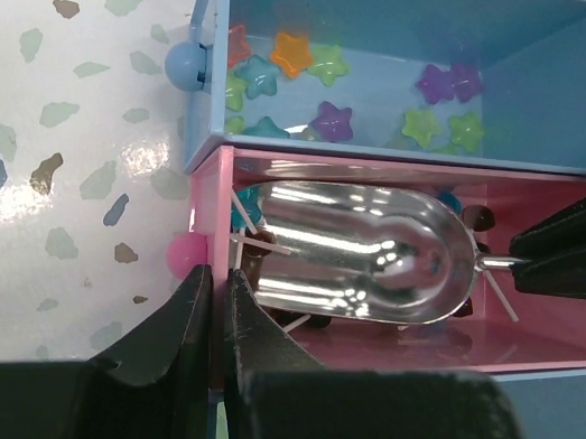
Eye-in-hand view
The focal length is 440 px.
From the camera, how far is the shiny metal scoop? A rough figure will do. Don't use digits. eighteen centimetres
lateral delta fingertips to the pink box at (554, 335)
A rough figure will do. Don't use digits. right: fourteen centimetres
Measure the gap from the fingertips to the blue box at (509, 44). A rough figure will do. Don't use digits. nineteen centimetres
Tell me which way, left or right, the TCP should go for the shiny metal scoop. right
